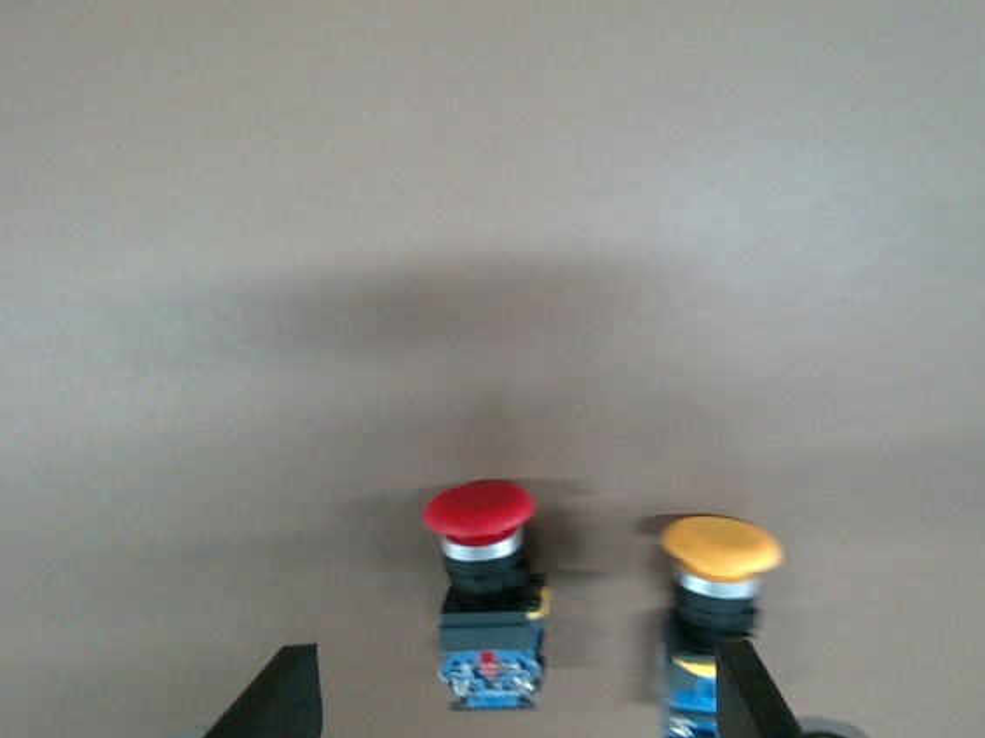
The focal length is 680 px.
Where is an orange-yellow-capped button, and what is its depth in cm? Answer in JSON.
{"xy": [719, 548], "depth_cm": 22.8}
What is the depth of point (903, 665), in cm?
25.5
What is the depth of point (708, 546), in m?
0.23
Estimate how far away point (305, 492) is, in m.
0.26
